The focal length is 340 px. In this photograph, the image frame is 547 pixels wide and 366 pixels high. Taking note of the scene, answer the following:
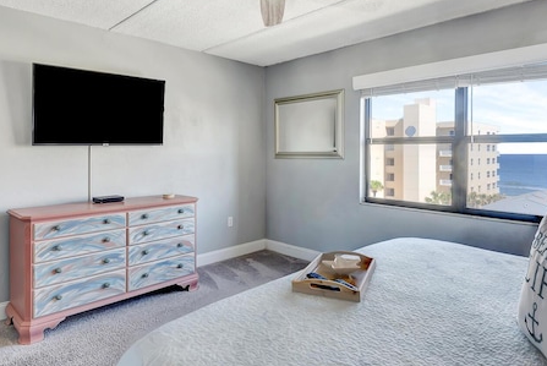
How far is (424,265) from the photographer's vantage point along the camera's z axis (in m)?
1.94

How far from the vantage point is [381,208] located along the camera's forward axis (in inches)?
133

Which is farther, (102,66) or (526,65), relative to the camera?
(102,66)

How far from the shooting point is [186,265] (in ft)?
10.5

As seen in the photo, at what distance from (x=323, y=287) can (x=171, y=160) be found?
99.3 inches

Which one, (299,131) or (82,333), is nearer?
(82,333)

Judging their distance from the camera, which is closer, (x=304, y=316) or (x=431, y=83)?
(x=304, y=316)

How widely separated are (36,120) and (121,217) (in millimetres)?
991

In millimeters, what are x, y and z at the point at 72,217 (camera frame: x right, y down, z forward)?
(-1448, 237, 2487)

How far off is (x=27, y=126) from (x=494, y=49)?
369 centimetres

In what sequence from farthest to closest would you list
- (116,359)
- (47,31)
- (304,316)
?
(47,31)
(116,359)
(304,316)

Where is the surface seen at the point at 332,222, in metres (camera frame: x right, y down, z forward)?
(0.63, 0.41, 3.77)

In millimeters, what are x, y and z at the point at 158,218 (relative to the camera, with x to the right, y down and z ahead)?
(-990, 293, 2976)

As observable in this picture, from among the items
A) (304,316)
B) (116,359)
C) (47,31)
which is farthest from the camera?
(47,31)

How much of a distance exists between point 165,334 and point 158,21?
8.27 feet

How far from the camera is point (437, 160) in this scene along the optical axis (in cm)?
306

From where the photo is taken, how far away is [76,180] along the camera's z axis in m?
2.96

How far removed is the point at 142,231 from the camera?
2.88m

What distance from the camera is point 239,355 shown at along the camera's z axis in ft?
3.60

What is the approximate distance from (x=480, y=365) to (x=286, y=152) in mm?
3287

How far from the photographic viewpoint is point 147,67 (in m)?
3.30

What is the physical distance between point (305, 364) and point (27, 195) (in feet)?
8.80

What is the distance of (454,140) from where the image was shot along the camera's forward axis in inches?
115
